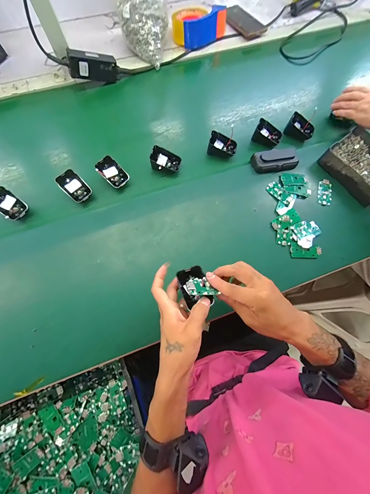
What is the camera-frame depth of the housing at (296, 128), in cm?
53.4
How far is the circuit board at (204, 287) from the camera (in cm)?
31.1
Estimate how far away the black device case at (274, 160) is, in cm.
49.3
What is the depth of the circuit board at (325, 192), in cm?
49.2
